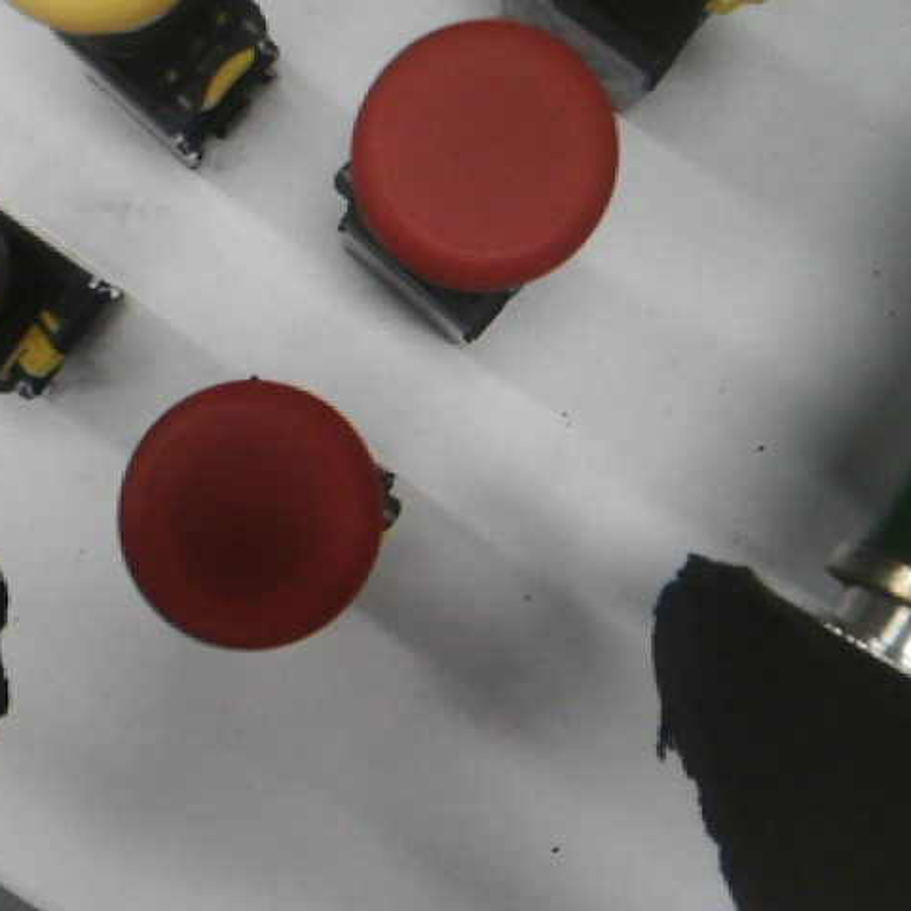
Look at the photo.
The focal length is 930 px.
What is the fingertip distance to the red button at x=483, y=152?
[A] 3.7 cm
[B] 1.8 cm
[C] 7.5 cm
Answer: [C]
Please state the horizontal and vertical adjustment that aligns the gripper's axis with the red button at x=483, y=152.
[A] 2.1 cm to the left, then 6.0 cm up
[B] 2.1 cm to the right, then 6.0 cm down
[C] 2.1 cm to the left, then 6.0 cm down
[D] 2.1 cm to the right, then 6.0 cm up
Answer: [D]
